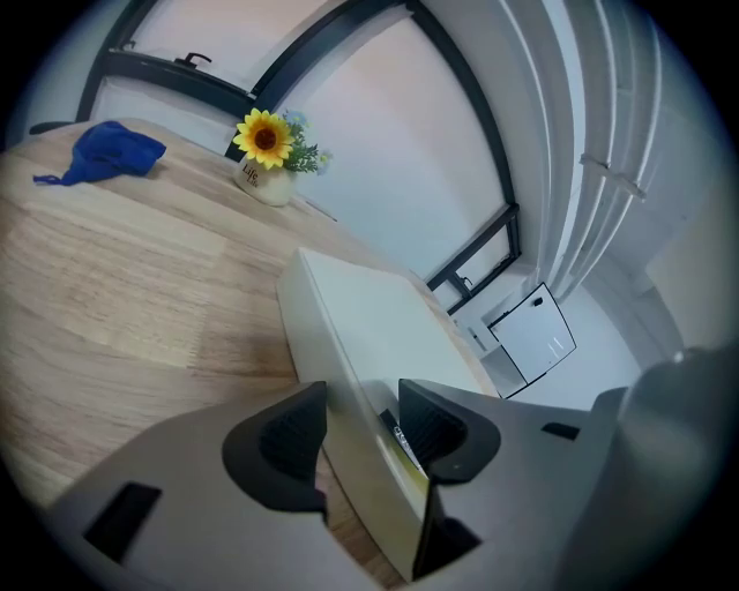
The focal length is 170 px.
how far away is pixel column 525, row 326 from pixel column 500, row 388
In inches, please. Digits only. 41
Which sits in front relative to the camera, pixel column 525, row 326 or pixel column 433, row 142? pixel column 433, row 142
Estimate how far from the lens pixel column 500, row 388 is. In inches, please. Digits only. 78
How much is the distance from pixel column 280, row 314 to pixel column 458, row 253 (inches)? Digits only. 66
